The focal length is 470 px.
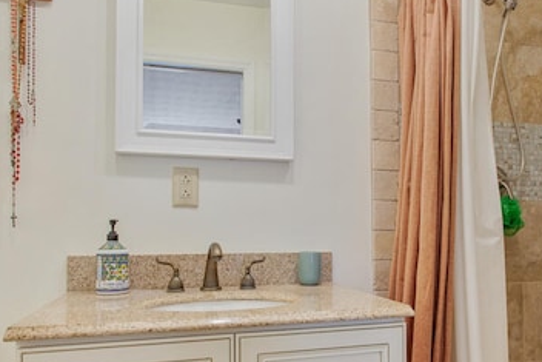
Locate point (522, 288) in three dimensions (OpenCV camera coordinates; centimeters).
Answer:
(104, 44, 181)

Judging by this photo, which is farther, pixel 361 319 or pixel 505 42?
pixel 505 42

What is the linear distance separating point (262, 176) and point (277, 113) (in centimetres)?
21

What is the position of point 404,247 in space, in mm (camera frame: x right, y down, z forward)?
(429, 213, 1461)

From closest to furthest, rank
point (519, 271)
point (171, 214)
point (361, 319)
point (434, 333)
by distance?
point (361, 319), point (434, 333), point (171, 214), point (519, 271)

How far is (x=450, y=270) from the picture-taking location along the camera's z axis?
1.29 metres

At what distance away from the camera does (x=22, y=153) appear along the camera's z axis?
1.43 m

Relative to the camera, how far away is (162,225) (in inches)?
58.6

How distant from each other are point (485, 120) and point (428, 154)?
0.21m

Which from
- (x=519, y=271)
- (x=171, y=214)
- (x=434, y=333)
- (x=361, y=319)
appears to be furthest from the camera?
(x=519, y=271)

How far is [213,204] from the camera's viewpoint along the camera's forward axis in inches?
60.1

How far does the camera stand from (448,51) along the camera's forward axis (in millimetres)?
1343

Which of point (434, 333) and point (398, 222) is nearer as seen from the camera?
point (434, 333)

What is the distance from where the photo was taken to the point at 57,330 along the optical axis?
0.88 metres

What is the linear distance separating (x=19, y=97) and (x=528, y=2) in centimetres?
193

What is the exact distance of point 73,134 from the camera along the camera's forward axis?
1471mm

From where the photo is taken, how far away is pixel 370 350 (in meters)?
1.03

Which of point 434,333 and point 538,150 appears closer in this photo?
point 434,333

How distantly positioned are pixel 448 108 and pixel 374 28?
53 centimetres

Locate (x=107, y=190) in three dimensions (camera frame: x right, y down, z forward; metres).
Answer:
(-0.48, 0.03, 1.47)

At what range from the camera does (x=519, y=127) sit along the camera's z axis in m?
1.90

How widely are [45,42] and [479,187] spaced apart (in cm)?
133

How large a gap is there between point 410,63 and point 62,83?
1.07m
